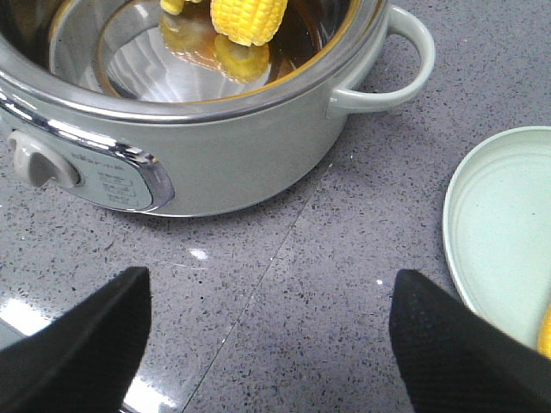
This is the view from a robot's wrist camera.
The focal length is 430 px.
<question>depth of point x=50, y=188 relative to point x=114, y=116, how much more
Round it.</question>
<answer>~5 in.</answer>
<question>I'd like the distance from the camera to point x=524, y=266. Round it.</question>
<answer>~12 in.</answer>
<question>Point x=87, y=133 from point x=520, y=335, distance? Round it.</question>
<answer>~12 in.</answer>
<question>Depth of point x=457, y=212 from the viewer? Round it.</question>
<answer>~13 in.</answer>
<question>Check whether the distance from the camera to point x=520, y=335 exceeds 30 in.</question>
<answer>No.</answer>
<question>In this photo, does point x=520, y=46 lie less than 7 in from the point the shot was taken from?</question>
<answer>No.</answer>
